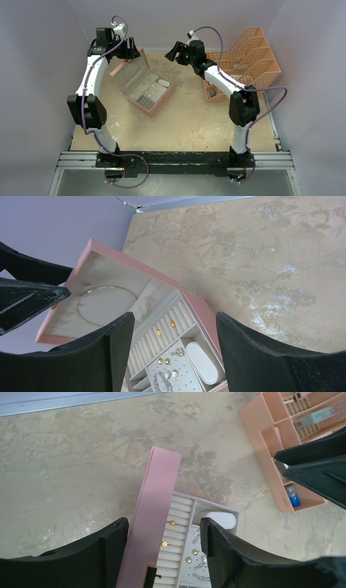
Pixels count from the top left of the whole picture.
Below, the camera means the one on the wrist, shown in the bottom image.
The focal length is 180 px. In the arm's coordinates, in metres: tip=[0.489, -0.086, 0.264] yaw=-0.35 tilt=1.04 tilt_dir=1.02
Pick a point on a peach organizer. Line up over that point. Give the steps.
Peach organizer: at (261, 424)
Where the gripper would land: (166, 521)
Gap right in the image: about 0.309 m
Gap up in the image: about 0.255 m
Image right, in the arm's axes = (cos(yaw), sin(yaw)) = (cos(-0.35), sin(-0.35)) = (0.939, -0.343)
Image up, in the arm's axes = (-sin(yaw), cos(yaw)) = (0.343, 0.939)
Move = gap right * image right + gap up * image up = 0.309 * (0.939, -0.343) + 0.255 * (0.343, 0.939) = (0.378, 0.133) m
Target = tip + move = (0.489, -0.086) + (0.378, 0.133) = (0.867, 0.047) m
Length of the move = sqrt(0.378^2 + 0.133^2) = 0.401 m
Lined up to begin with (within 0.02 m)? 0.401 >= 0.02, so no
